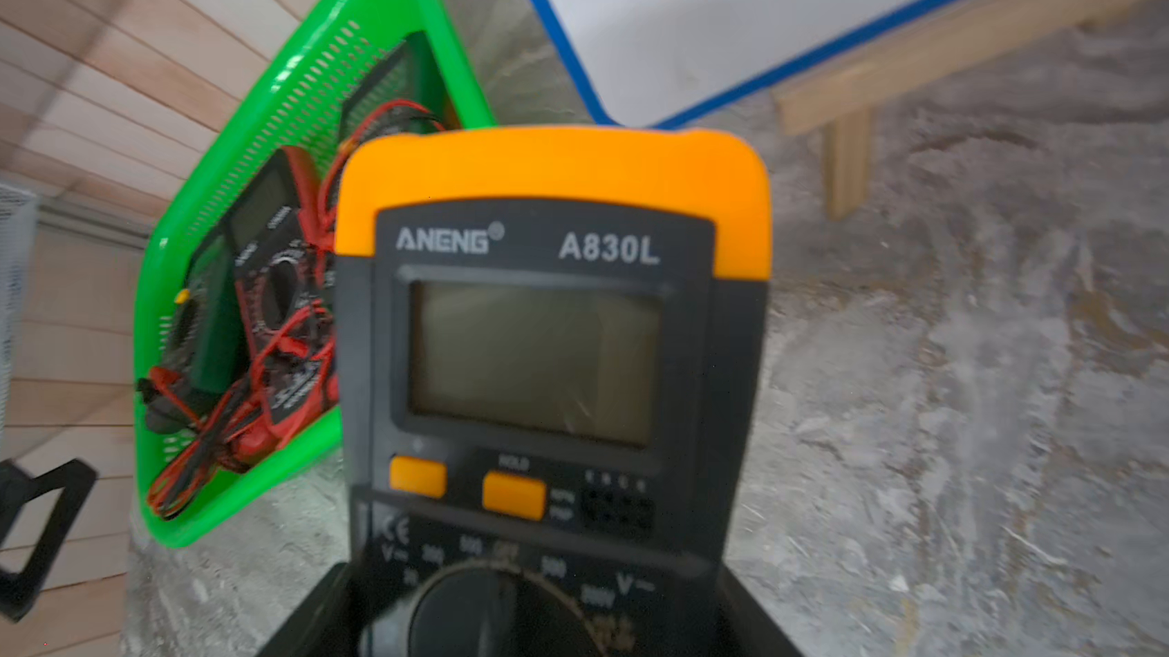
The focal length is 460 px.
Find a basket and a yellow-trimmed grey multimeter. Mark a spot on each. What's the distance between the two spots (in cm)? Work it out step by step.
Basket: at (380, 5), depth ≈ 31.5 cm
Yellow-trimmed grey multimeter: at (555, 261), depth ≈ 6.7 cm
Difference across the image ≈ 21.9 cm
Depth difference = 31.5 − 6.7 = 24.8 cm
Total distance = √(difference across the image² + depth difference²) = √(21.9² + 24.8²) = 33.1 cm
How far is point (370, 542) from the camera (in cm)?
7.8
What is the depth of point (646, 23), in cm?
16.5
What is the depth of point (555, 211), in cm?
6.6
